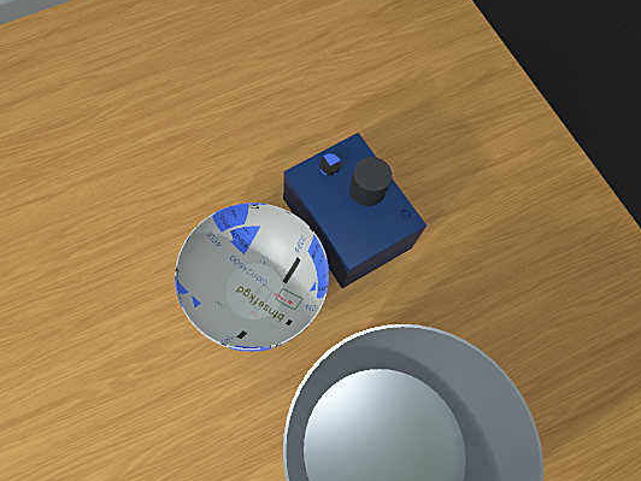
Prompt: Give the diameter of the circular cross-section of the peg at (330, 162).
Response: 0.020 metres

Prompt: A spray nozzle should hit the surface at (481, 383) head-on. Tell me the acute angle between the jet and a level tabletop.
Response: 8°

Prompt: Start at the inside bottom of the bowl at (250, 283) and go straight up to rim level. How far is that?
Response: 0.061 metres

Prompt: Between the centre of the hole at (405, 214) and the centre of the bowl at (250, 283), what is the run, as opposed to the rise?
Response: 0.159 metres

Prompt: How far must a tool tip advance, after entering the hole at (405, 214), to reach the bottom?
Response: 0.003 metres

